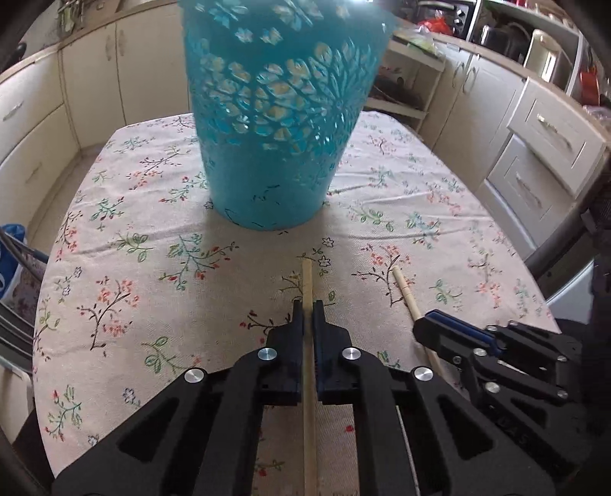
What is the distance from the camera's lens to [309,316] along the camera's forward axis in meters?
0.13

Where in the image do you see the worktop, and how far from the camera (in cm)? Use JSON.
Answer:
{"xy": [152, 267], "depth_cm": 13.6}

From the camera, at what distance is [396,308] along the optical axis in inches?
5.87

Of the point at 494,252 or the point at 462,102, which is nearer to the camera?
the point at 494,252

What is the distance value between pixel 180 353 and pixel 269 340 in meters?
0.06

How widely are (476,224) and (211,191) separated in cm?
28.4

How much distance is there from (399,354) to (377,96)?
3.315 feet

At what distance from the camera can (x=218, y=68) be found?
7.9 cm

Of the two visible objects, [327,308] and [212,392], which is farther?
[327,308]

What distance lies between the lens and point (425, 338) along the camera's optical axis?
124mm

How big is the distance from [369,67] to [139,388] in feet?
0.70

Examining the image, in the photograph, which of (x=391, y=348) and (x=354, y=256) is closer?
(x=391, y=348)

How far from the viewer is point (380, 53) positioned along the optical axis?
91 millimetres

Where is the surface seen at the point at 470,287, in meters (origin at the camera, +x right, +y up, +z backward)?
(0.148, -0.035, -0.169)

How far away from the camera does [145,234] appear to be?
0.15m

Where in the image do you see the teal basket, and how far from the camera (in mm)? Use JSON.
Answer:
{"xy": [278, 126], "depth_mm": 104}

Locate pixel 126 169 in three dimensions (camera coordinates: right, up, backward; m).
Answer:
(-0.192, 0.086, -0.192)

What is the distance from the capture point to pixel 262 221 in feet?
0.54

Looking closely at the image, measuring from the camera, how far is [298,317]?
0.11 metres
